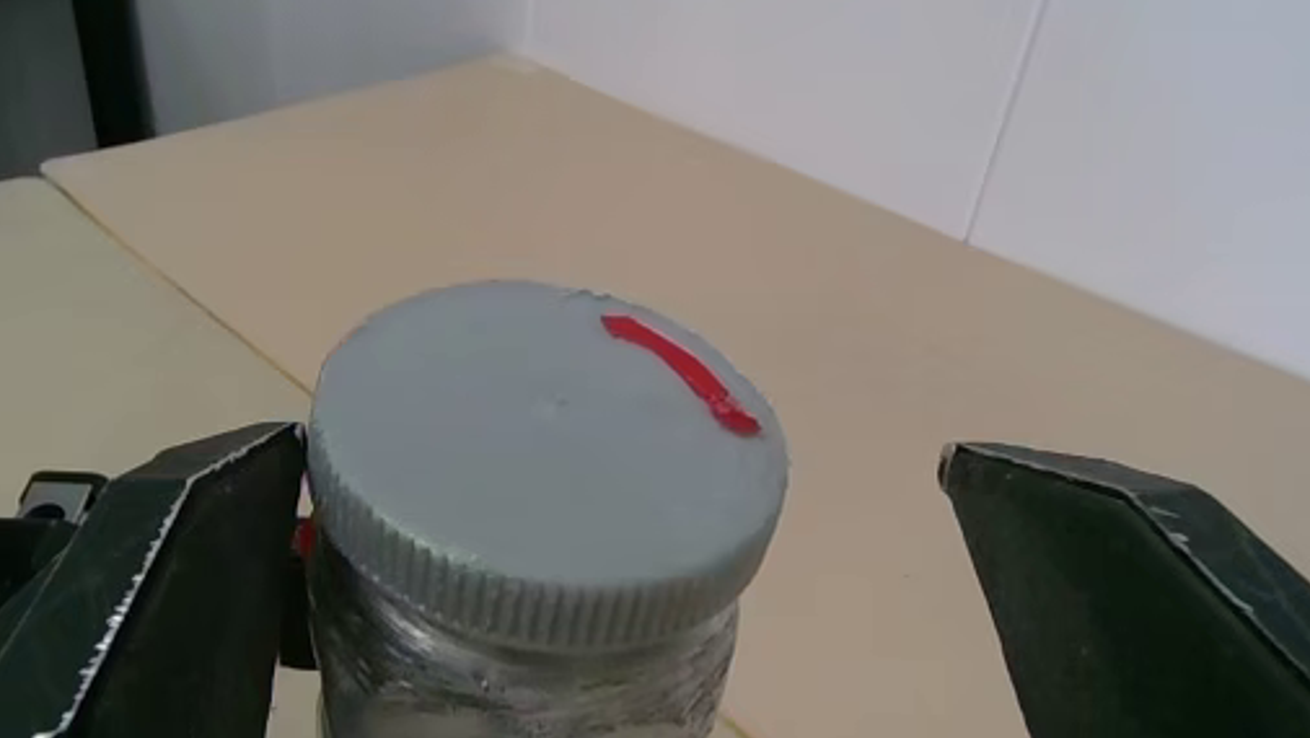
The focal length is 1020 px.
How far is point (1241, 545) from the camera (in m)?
0.069
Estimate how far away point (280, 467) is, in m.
0.084
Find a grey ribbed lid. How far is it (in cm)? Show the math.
Position in the image: (544, 464)
Endpoints: (309, 430), (780, 503)
Span in pixels = sqrt((780 - 309)^2 + (503 - 430)^2) = 477 px
Physical span ≈ 4.0 cm
Depth = focal length * physical span / span in pixels = 1020 * 4.0 / 477 = 8.6 cm
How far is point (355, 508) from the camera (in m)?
0.079
